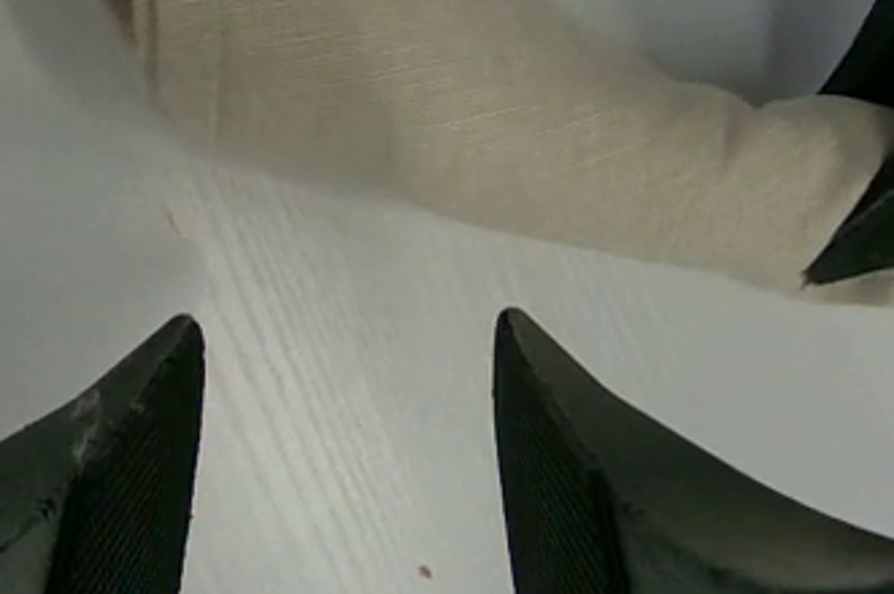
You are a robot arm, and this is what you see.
Question: Along the viewing direction, how far away is the cloth at (355, 47)?
1) 11.0 in
2) 7.7 in
3) 5.4 in
Answer: 2

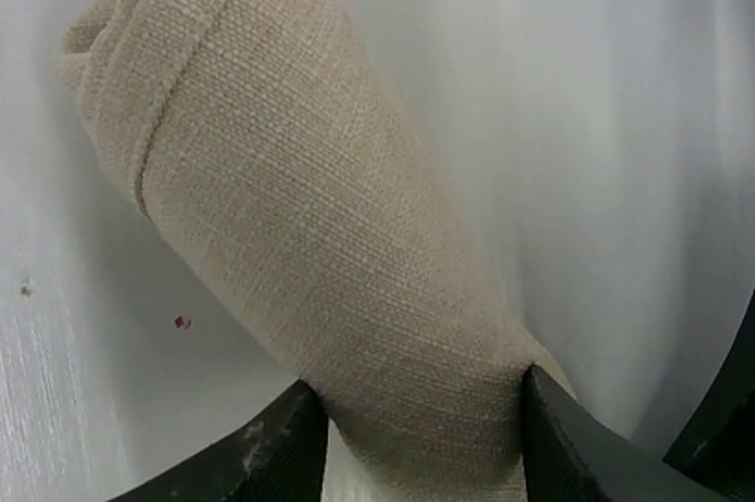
Question: Along the viewing direction, how far away is the cloth at (235, 107)?
1) 9.1 in
2) 4.6 in
3) 2.3 in
Answer: 2

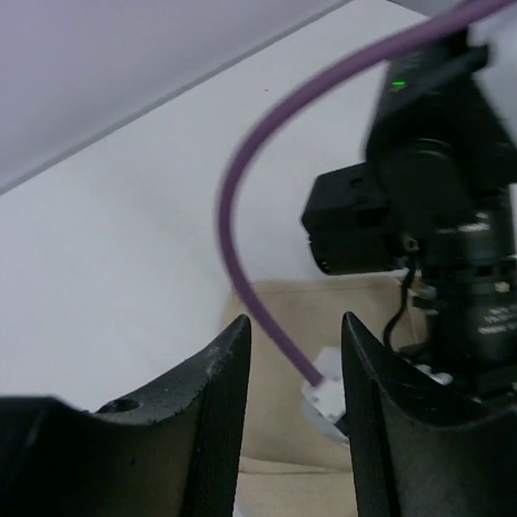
Question: Along the viewing direction, how far away is the cloth at (295, 486)?
1) 11.9 in
2) 8.2 in
3) 5.7 in
Answer: 1

